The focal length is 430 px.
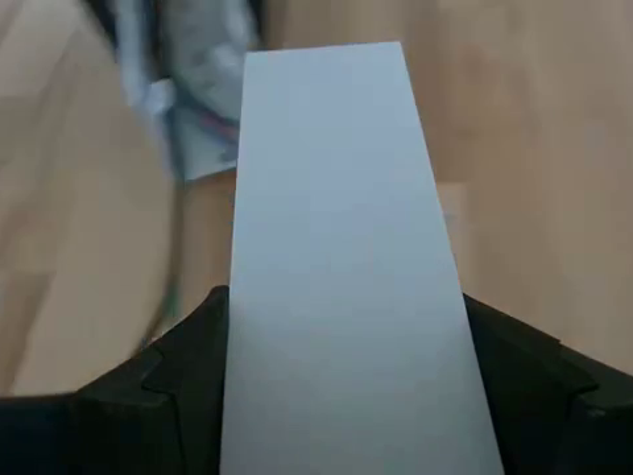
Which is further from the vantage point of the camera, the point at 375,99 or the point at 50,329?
the point at 50,329

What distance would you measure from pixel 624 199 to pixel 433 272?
13.4 centimetres

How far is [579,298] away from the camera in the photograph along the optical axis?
0.159m

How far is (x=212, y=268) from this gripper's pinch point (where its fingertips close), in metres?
0.083

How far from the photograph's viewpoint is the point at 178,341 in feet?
0.244

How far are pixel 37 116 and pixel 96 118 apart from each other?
1.34 inches

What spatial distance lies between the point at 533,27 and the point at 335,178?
18.9cm

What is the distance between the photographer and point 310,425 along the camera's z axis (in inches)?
3.07

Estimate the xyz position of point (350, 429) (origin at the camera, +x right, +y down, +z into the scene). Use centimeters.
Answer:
(0.6, 3.5, 7.8)

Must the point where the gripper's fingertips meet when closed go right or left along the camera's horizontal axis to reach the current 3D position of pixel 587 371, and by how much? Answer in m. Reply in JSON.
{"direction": "right", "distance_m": 0.034}

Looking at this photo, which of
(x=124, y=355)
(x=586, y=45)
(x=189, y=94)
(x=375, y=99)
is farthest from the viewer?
(x=586, y=45)

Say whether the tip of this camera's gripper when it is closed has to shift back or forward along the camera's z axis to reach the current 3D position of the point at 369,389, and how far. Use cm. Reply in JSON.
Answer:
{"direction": "back", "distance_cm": 2.9}

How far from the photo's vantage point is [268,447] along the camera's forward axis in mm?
76

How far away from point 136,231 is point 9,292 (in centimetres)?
5.7

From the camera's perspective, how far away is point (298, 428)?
0.255ft

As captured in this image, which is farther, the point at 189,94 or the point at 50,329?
the point at 189,94

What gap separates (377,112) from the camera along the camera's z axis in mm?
118

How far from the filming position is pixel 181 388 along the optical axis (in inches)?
2.40

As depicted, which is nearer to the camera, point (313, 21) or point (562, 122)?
point (562, 122)

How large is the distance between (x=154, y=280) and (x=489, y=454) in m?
0.139

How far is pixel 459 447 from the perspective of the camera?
7.7cm

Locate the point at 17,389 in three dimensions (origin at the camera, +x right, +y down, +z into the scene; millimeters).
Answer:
(-112, 57, 157)

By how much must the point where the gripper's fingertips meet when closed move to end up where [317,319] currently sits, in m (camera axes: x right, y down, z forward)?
(-0.008, -0.002, -0.021)

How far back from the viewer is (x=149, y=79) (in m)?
0.174

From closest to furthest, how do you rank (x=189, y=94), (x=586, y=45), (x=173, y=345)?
(x=173, y=345) < (x=189, y=94) < (x=586, y=45)

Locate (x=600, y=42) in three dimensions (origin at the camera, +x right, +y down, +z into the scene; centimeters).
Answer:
(14.3, -9.8, 21.8)

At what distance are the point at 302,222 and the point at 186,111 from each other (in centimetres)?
11.8
